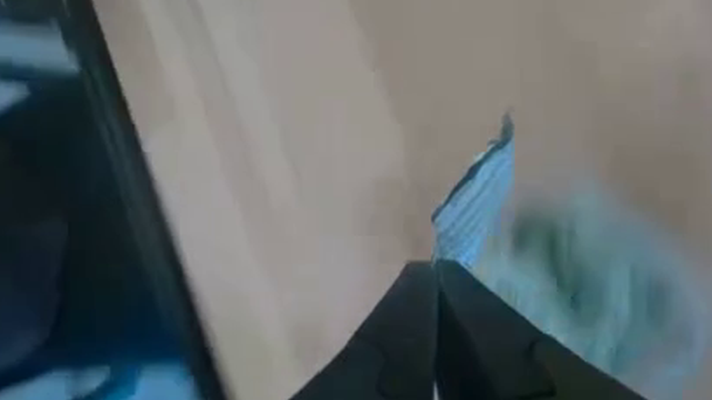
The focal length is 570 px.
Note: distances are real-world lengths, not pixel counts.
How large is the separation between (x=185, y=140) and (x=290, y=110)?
8.7 centimetres

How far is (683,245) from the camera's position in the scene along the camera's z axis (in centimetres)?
22.1

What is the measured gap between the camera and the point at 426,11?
268 millimetres

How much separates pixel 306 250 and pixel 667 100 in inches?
7.71

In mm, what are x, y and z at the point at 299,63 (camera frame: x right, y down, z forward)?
(-31, -75, 311)

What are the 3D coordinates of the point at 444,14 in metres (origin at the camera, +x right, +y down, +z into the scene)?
(0.042, -0.087, 0.263)

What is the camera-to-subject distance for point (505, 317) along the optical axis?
74 millimetres

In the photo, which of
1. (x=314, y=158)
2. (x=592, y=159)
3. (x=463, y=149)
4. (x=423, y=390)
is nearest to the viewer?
(x=423, y=390)

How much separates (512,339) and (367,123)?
9.11 inches

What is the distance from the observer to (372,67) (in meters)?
0.287

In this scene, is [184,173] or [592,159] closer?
[592,159]

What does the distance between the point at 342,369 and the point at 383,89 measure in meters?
0.235

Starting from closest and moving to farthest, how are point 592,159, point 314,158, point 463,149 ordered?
point 592,159, point 463,149, point 314,158

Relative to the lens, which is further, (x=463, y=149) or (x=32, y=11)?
(x=32, y=11)

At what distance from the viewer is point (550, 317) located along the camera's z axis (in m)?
0.252

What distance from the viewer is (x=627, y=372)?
0.780ft

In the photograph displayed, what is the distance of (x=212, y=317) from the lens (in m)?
0.370

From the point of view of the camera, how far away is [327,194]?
311 mm

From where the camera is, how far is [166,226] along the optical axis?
38.3 centimetres

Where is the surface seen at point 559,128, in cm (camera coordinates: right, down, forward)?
(8.8, -3.1, 24.2)

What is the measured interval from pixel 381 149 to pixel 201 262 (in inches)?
6.01

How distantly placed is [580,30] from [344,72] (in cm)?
11.8

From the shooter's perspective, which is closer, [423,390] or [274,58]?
[423,390]
